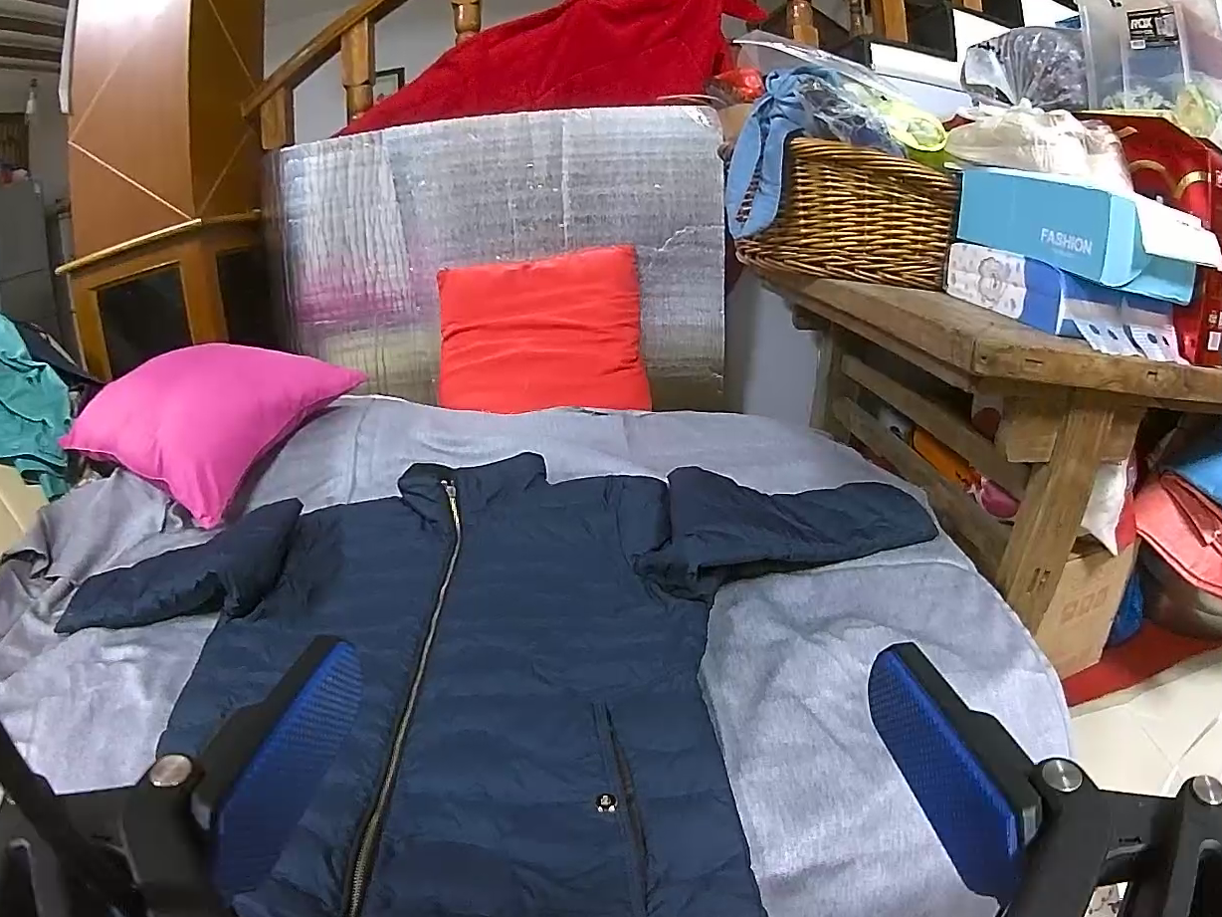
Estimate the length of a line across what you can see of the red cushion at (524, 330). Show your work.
Actual size ≈ 40.4 cm
Edges: (441, 333), (639, 327)
Size in the image = √((639 - 441)² + (333 - 327)²) = 198 px
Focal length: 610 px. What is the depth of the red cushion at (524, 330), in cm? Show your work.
Depth = focal length × actual size / size in the image = 610 × 40.4 / 198 = 124.5 cm
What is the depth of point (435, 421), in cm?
101.7
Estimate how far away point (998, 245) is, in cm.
67.9
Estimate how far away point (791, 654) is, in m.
0.502
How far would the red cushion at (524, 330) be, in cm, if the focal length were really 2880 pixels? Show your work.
Depth = focal length × actual size / size in the image = 2880 × 40.4 / 198 = 587.6 cm
